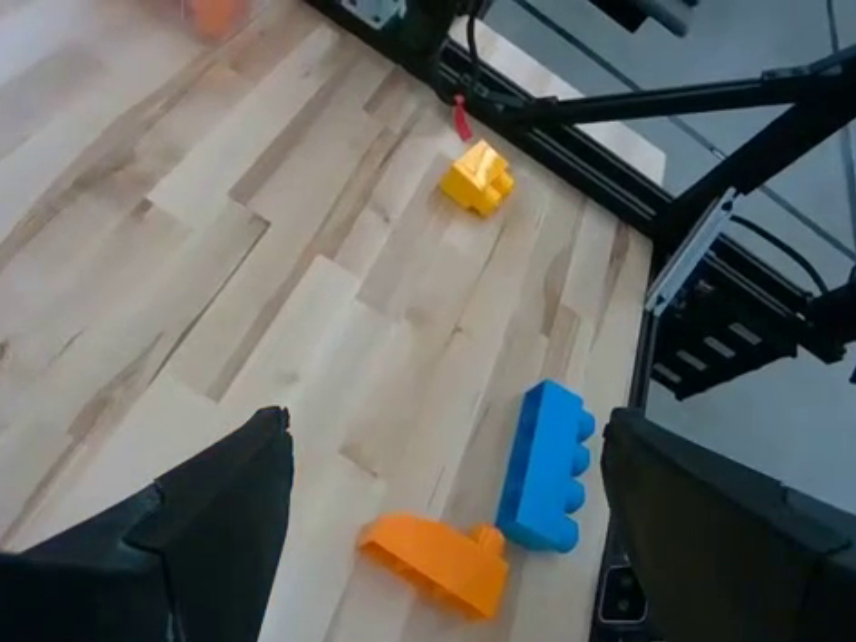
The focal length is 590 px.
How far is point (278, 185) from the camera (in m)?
0.50
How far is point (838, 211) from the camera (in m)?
3.03
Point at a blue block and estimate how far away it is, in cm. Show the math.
Position in the image: (543, 496)
Edge pixels: (533, 549), (561, 386)
Size in pixels = sqrt((561 - 533)^2 + (549 - 386)^2) = 165 px
Physical size ≈ 13.1 cm
Distance from the camera = focal length * physical size / size in pixels = 590 * 13.1 / 165 = 46.8 cm
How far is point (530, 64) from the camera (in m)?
0.74
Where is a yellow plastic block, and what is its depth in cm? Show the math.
Position in the image: (477, 180)
Edge pixels: (456, 159), (501, 199)
Size in pixels = sqrt((501 - 456)^2 + (199 - 159)^2) = 60 px
Physical size ≈ 5.8 cm
Distance from the camera = focal length * physical size / size in pixels = 590 * 5.8 / 60 = 57.0 cm
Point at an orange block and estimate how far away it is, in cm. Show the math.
Position in the image: (450, 563)
Edge pixels: (380, 518), (503, 584)
Size in pixels = sqrt((503 - 380)^2 + (584 - 518)^2) = 140 px
Physical size ≈ 9.3 cm
Distance from the camera = focal length * physical size / size in pixels = 590 * 9.3 / 140 = 39.2 cm
